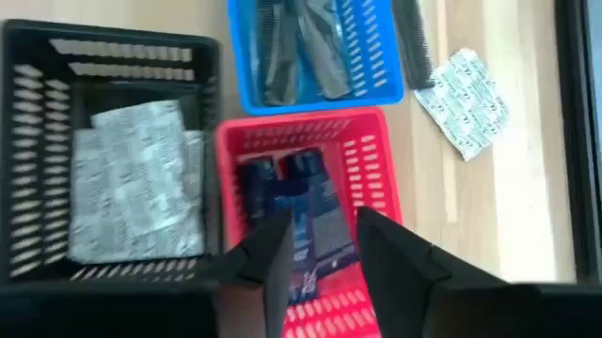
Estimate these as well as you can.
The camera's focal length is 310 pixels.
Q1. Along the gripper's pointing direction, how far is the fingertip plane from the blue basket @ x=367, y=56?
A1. About 15.9 cm

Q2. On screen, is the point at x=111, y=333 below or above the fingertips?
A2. Below

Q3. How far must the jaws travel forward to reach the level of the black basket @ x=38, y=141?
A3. About 7.4 cm

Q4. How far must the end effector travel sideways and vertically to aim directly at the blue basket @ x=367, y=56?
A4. Right: 4.2 cm, then up: 5.3 cm

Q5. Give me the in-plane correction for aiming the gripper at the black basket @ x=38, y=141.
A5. Left: 16.2 cm, then up: 0.8 cm

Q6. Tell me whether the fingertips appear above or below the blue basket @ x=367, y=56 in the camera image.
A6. Below

